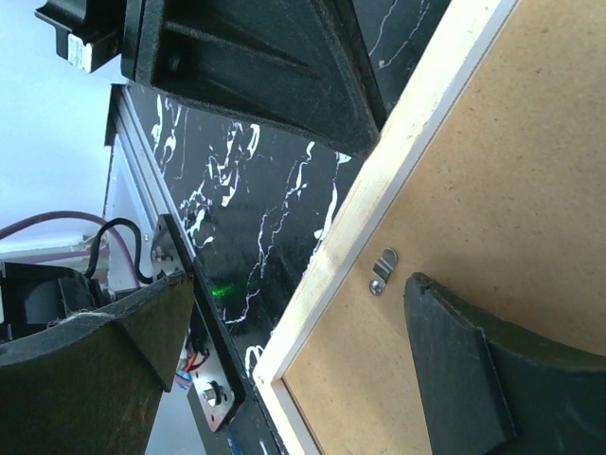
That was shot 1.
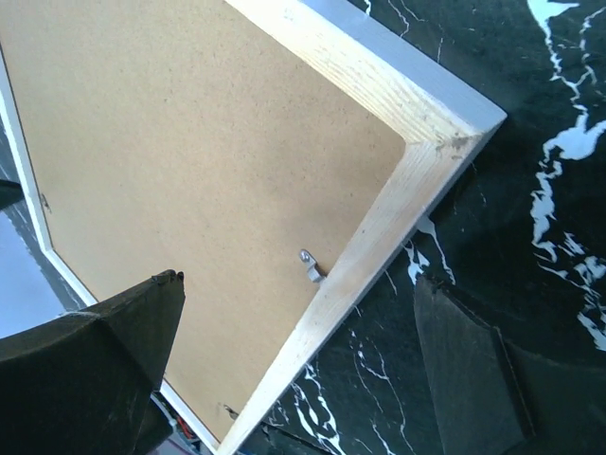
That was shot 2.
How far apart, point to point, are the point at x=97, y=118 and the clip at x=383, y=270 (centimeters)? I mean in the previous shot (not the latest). About 49.1 cm, straight-line.
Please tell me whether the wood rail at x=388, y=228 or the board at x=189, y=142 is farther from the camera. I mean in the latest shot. The board is farther.
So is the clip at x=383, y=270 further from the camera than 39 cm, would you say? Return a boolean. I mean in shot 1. false
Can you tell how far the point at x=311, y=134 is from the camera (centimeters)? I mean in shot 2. It's roughly 16.2 cm from the lens.
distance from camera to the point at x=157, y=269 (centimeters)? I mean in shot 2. Roughly 34.0 cm from the viewpoint.
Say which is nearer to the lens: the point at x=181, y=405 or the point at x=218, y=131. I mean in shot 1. The closer one is the point at x=218, y=131.
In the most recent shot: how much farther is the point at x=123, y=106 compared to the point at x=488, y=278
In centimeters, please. That's about 10.7 cm.
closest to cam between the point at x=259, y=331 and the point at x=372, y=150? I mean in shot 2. The point at x=372, y=150.
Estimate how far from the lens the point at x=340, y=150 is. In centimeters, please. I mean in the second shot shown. The depth is 15.5 cm.
